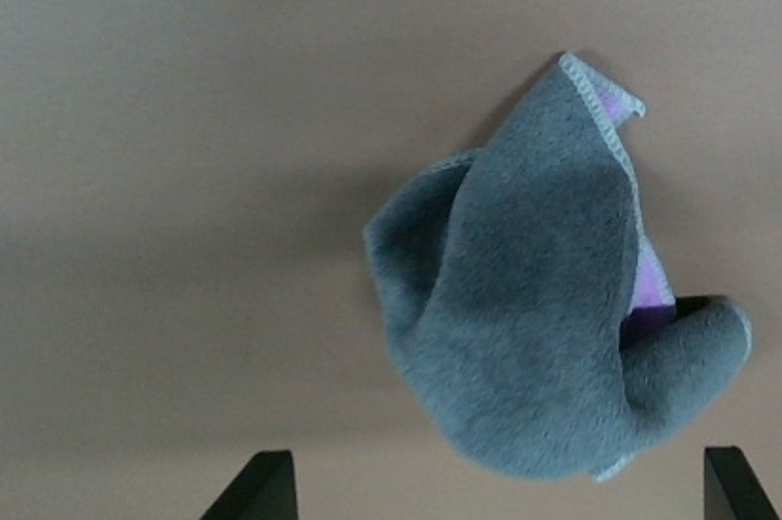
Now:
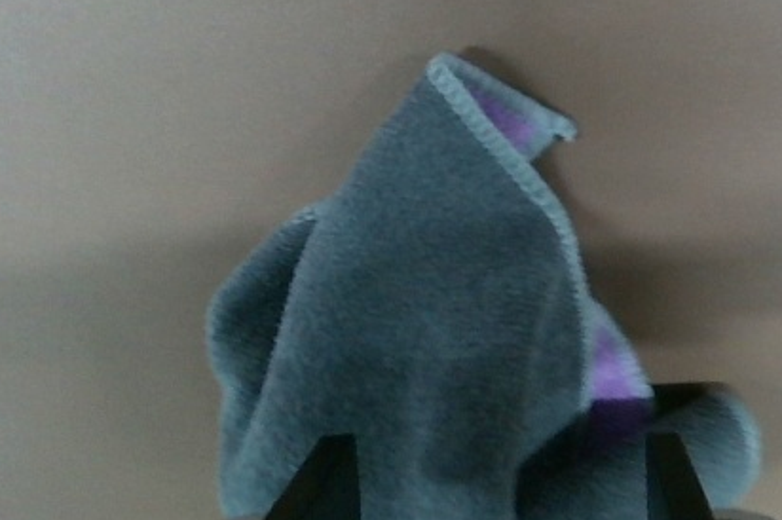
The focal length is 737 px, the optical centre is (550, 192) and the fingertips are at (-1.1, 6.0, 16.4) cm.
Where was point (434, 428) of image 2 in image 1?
[565, 302]
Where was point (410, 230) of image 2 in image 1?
[540, 172]
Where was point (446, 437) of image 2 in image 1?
[574, 308]
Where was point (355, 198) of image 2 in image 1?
[510, 148]
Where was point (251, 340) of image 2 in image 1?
[408, 254]
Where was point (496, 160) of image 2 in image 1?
[597, 127]
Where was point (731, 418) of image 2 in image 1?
[734, 314]
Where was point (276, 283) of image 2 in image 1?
[422, 213]
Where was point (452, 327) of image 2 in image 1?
[573, 237]
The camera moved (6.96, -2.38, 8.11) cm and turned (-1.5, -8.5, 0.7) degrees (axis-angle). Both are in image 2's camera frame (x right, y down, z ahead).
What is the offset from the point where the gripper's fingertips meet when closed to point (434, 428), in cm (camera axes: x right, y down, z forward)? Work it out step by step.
Match in image 1: (565, 302)
Lens distortion: small
Corrected for the turn = (565, 302) rotated by (1.5, 8.5, -0.7) degrees = (677, 283)
Parallax in x = 677 - 434 = 243 px
Pixels from centre = 677 - 550 = 127 px
Depth = (focal length * move right - pixels from centre * move ahead) / parallax = (737 * 6.96 - 127 * 8.11) / 243 = (5129.52 - 1029.97) / 243 = 4099.55 / 243 = 16.9 cm
Right of the camera = (x - centre x) * depth / focal length = (434 - 550) * 16.9 / 737 = -2.7 cm
Down from the camera = (y - centre y) * depth / focal length = (428 - 192) * 16.9 / 737 = 5.4 cm
From the fingertips = (right, down, depth) - fingertips = (-2.7, 5.4, 16.9) - (-1.1, 6.0, 16.4) = (-1.6, -0.6, 0.5) cm
Between the fingers? maybe
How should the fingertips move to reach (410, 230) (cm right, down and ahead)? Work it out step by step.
Match in image 1: (540, 172)
Lens distortion: small
Corrected for the turn = (540, 172) rotated by (1.5, 8.5, -0.7) degrees = (650, 152)
Parallax in x = 650 - 410 = 240 px
Pixels from centre = 650 - 550 = 100 px
Depth = (focal length * move right - pixels from centre * move ahead) / parallax = (737 * 6.96 - 100 * 8.11) / 240 = (5129.52 - 811) / 240 = 4318.52 / 240 = 18.0 cm
Right of the camera = (x - centre x) * depth / focal length = (410 - 550) * 18.0 / 737 = -3.4 cm
Down from the camera = (y - centre y) * depth / focal length = (230 - 192) * 18.0 / 737 = 0.9 cm
From the fingertips = (right, down, depth) - fingertips = (-3.4, 0.9, 18.0) - (-1.1, 6.0, 16.4) = (-2.3, -5.1, 1.6) cm
Between the fingers? no
